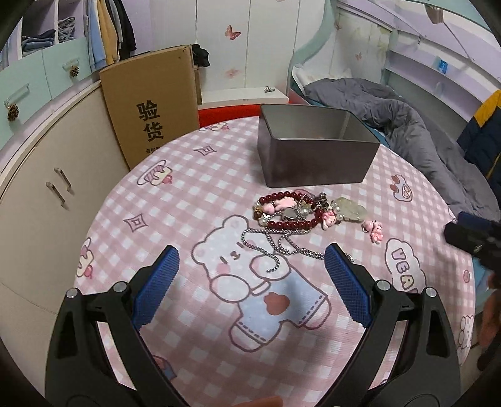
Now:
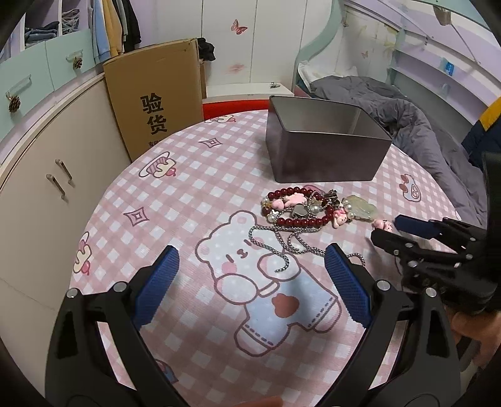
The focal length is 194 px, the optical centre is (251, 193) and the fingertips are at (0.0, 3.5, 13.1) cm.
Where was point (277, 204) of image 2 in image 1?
[268, 208]
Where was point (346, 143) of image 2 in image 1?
[335, 148]
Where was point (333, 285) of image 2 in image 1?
[327, 285]
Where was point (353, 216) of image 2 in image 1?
[342, 217]
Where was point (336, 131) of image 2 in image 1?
[325, 136]
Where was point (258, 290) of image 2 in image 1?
[251, 289]
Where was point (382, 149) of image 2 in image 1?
[371, 152]
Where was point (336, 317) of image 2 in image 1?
[326, 315]
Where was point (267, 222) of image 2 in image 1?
[259, 226]
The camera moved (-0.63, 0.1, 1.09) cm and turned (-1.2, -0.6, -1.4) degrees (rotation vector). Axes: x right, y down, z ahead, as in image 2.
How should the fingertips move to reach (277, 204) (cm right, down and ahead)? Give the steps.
Same point in image 1: (268, 208)
Lens distortion: small
Corrected for the turn = (268, 208) rotated by (1.2, 0.6, 1.4) degrees = (270, 204)
Shift in x = 270 - 277 = -7 px, too small to triangulate
Depth by eye ~ 18.7 cm
Right of the camera = (x - centre x) * depth / focal length = (277 - 251) * 18.7 / 194 = 2.5 cm
Down from the camera = (y - centre y) * depth / focal length = (204 - 193) * 18.7 / 194 = 1.1 cm
From the fingertips = (right, down, depth) - fingertips = (2.5, 1.1, 18.7) - (0.0, 3.5, 13.1) = (2.5, -2.4, 5.6) cm
If I closed now, would that point be between the fingertips? no
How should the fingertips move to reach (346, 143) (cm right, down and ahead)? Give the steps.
Same point in image 1: (335, 148)
Lens distortion: too large to triangulate
Depth by eye ~ 17.9 cm
Right of the camera ~ 9.8 cm
Down from the camera ~ -5.2 cm
From the fingertips = (right, down, depth) - fingertips = (9.8, -5.2, 17.9) - (0.0, 3.5, 13.1) = (9.8, -8.7, 4.8) cm
If I closed now, would that point be between the fingertips? no
